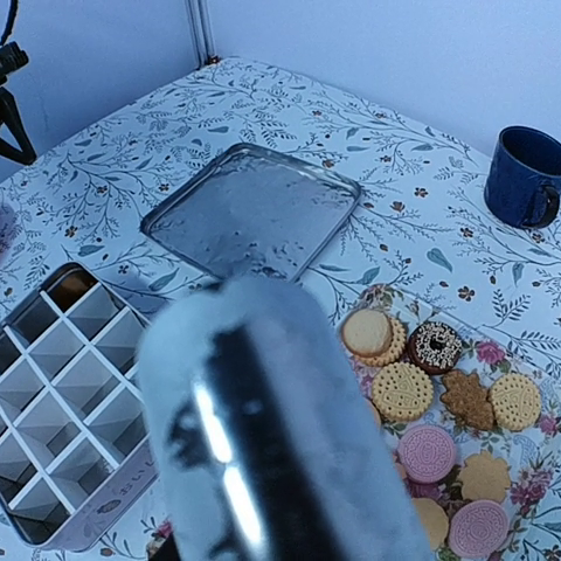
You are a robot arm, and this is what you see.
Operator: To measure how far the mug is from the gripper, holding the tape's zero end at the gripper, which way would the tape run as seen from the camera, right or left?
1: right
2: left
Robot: 1
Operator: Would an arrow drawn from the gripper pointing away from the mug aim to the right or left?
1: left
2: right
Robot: 1
